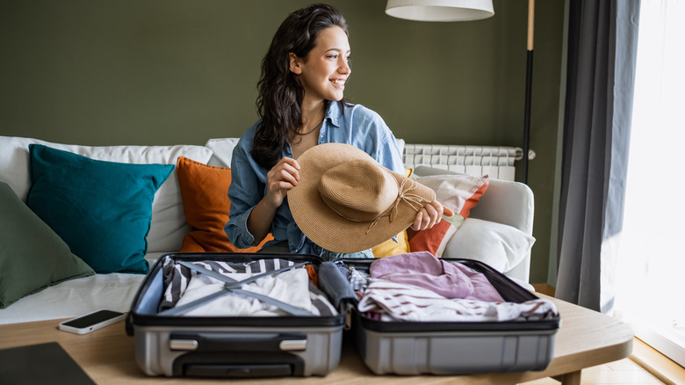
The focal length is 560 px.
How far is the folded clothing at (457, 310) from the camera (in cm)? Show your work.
Edges: (363, 293), (552, 316)
Real size parallel to the image plane ≈ 25.4 cm
Size in the image = √((552 − 363)² + (316 − 293)²) = 190 px
Distance from the camera = focal length × real size ÷ size in the image = 560 × 25.4 ÷ 190 = 74.9 cm
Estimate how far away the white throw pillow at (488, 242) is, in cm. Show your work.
Edges: (452, 235), (528, 256)
Real size parallel to the image plane ≈ 27.9 cm
Size in the image = √((528 − 452)² + (256 − 235)²) = 79 px
Distance from the camera = focal length × real size ÷ size in the image = 560 × 27.9 ÷ 79 = 197.8 cm
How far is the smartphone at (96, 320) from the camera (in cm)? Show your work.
Edges: (63, 331), (122, 312)
Real size parallel to the image plane ≈ 10.5 cm
Size in the image = √((122 − 63)² + (331 − 312)²) = 62 px
Distance from the camera = focal length × real size ÷ size in the image = 560 × 10.5 ÷ 62 = 94.8 cm
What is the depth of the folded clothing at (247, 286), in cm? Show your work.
Edges: (160, 307), (334, 307)
Real size parallel to the image plane ≈ 26.0 cm
Size in the image = 334 − 160 = 174 px
Distance from the camera = focal length × real size ÷ size in the image = 560 × 26.0 ÷ 174 = 83.7 cm
